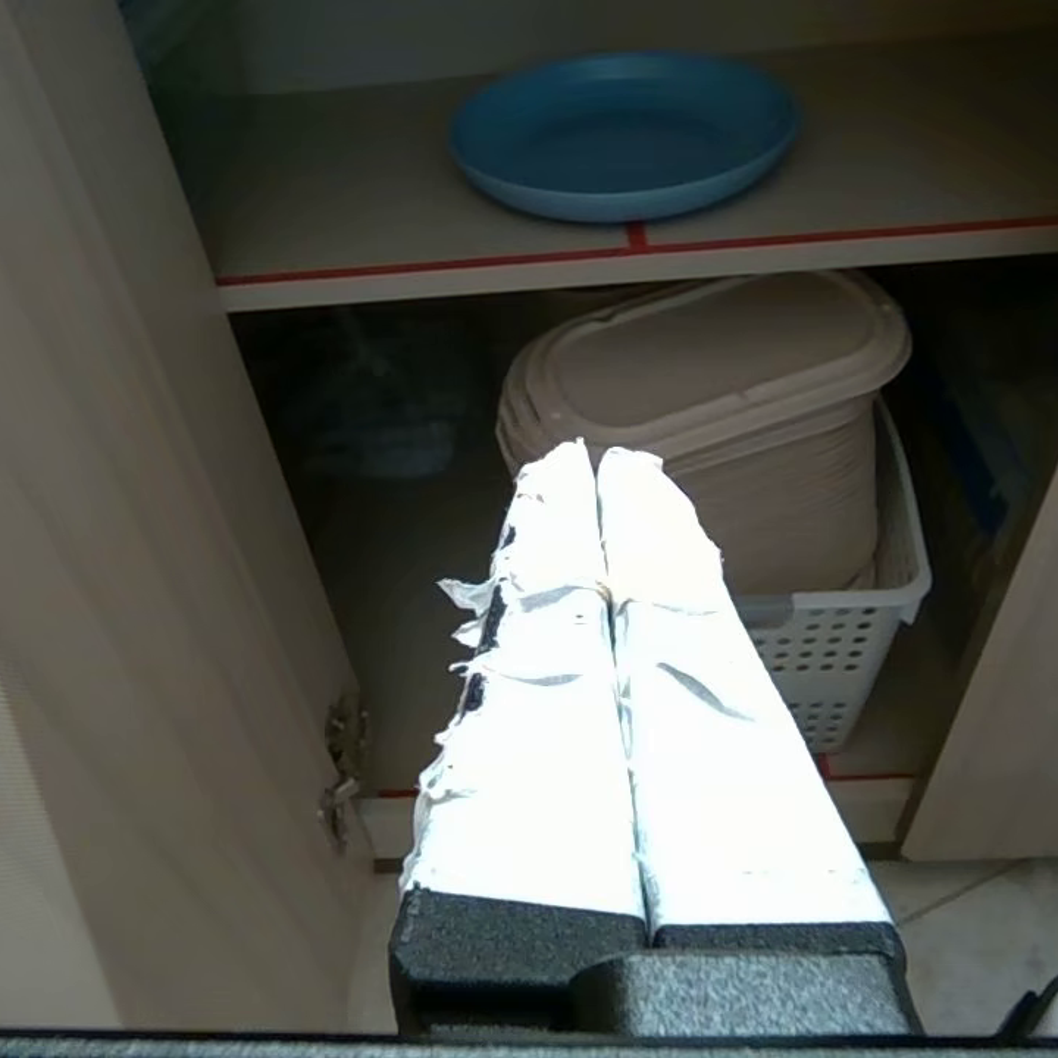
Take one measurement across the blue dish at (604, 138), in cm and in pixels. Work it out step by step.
Actual span ~ 19.6 cm
Endpoints: (452, 151), (796, 122)
Span in pixels = sqrt((796 - 452)**2 + (151 - 122)**2) = 345 px
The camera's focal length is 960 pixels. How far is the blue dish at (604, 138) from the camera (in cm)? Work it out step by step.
Distance from the camera = focal length * actual span / span in pixels = 960 * 19.6 / 345 = 54.5 cm
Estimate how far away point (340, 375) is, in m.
1.086
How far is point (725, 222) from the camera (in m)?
0.500
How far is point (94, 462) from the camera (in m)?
0.367
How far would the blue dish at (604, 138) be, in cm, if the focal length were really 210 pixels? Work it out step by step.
Distance from the camera = focal length * actual span / span in pixels = 210 * 19.6 / 345 = 11.9 cm
